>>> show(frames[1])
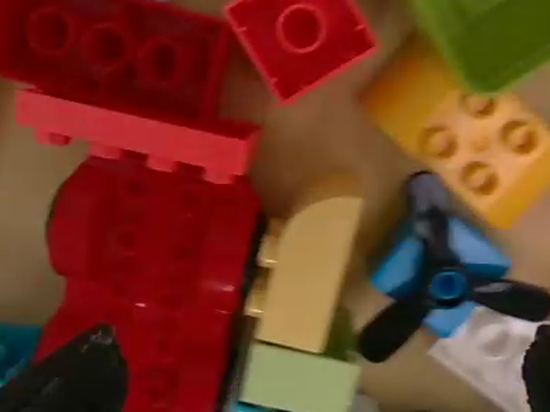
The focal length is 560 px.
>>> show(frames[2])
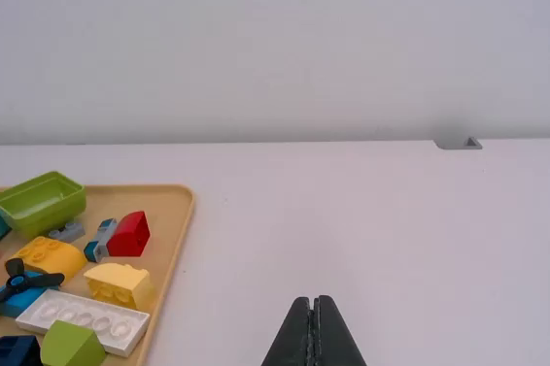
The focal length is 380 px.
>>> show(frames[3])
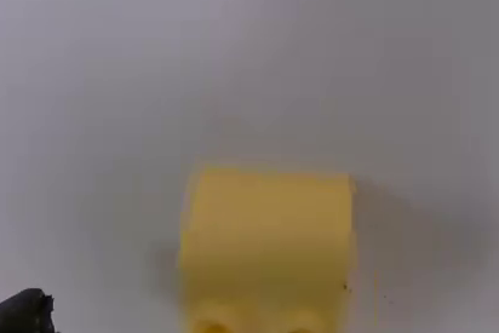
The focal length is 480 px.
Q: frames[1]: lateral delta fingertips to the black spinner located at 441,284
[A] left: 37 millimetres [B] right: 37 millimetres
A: B
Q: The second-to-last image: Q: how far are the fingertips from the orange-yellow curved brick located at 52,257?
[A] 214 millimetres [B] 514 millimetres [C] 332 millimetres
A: C
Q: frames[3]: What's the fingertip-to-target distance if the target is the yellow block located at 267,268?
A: 18 millimetres
